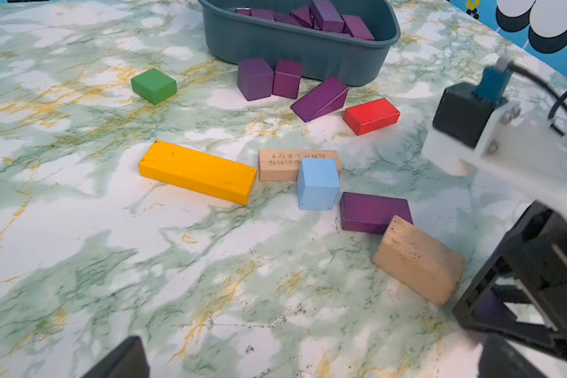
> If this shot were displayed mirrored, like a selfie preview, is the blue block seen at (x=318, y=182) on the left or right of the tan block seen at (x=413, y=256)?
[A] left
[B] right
[B] right
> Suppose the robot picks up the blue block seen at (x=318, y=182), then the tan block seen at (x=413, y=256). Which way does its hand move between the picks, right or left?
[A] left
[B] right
[B] right
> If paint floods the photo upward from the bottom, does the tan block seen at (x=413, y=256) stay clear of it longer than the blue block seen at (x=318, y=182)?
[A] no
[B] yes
[A] no
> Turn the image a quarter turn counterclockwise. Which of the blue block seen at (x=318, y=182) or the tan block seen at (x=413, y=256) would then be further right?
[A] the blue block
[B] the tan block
[B] the tan block
